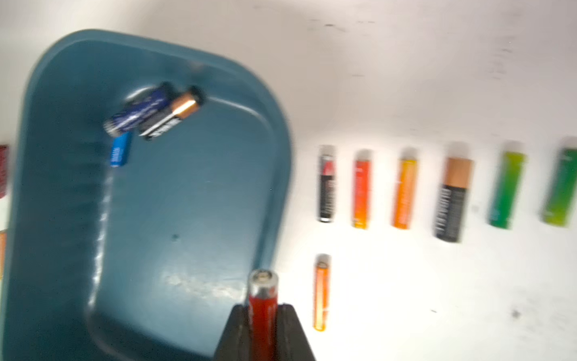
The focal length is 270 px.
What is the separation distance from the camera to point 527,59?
0.175m

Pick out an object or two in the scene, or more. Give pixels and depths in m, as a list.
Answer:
- dark teal storage box [203,197]: 0.200 m
- red battery [262,292]: 0.084 m

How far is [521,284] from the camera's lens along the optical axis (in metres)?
0.192

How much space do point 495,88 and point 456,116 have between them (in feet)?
0.082

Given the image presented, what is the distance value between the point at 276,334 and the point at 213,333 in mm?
155

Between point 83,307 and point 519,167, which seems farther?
point 83,307

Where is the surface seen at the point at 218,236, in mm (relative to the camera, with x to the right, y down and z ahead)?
(-54, 39, 204)

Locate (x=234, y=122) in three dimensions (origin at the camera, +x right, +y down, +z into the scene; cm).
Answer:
(-4.0, -3.9, 19.1)

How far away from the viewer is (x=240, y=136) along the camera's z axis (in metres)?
0.192

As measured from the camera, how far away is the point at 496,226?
0.182m

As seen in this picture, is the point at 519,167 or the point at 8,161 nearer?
the point at 519,167

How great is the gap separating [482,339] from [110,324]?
278 mm

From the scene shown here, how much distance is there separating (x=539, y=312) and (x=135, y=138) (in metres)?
0.294

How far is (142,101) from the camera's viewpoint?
0.181 m

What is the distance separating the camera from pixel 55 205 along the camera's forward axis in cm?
17.3

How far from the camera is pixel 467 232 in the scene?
0.624 ft

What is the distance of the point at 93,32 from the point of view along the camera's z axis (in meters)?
0.130
